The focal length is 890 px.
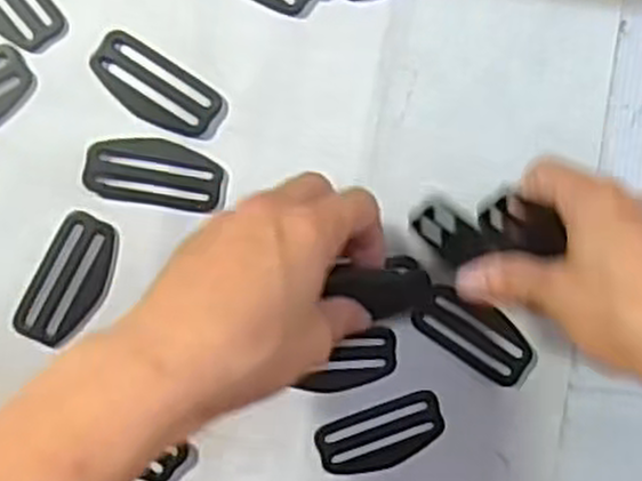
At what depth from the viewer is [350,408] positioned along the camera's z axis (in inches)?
16.64

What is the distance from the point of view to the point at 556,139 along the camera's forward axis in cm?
42.1

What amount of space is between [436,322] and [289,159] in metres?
0.104

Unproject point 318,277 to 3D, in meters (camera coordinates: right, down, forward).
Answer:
(0.000, 0.013, 0.327)

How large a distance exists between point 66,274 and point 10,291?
0.084 feet

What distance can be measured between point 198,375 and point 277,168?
0.149 metres

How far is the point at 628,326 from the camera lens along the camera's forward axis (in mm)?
301

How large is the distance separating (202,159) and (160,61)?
5.0cm

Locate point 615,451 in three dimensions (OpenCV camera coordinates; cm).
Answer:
(14.2, 10.2, 42.2)

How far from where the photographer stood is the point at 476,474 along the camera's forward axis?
42.7 cm

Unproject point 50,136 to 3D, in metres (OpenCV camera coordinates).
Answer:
(-0.121, -0.048, 0.417)

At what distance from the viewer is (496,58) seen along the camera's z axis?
1.382 ft

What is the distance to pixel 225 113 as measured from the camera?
16.52 inches

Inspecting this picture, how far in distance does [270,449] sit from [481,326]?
11.4cm

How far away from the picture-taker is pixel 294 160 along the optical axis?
1.370 ft

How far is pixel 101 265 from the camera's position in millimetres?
420

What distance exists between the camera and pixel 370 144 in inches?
16.43
